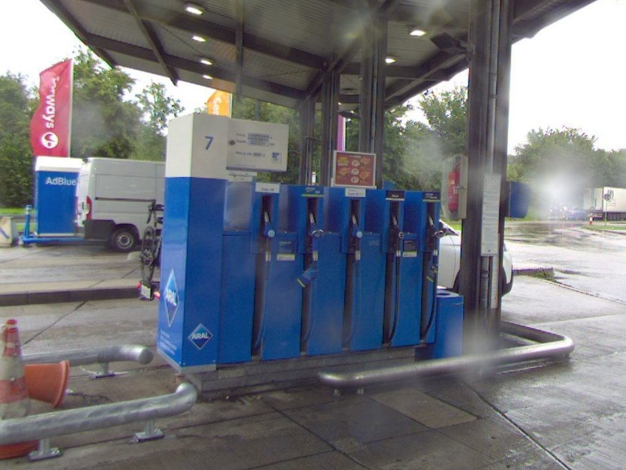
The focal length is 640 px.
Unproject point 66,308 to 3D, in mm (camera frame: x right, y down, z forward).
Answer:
(-3041, 865, 8352)

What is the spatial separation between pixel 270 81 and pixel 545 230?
173 ft

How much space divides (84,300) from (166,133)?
4.69 metres

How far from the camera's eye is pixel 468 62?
20.2 feet

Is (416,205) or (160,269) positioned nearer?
(160,269)

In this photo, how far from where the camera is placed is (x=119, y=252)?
16471mm

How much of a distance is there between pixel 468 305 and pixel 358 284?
1549 mm

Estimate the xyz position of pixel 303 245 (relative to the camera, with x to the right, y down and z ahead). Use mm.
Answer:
(-63, 74, 5089)

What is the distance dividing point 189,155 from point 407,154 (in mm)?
55721

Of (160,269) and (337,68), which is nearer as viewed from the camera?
(160,269)

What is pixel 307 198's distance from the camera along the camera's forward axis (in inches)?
204

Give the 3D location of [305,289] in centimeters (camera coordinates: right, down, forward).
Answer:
(-5, 41, 511)

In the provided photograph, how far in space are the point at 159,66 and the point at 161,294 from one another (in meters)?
21.6

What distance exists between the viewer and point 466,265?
6368mm

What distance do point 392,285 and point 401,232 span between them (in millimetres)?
459

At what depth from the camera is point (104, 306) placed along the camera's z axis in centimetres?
856

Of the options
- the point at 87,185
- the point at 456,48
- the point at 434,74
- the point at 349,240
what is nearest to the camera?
the point at 349,240

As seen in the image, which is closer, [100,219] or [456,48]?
[456,48]

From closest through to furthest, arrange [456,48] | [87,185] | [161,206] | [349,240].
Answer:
[161,206]
[349,240]
[456,48]
[87,185]

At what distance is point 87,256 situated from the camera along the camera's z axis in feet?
50.2

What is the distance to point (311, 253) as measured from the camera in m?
5.11

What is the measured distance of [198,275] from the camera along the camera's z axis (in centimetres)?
472

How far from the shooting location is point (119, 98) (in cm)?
4237
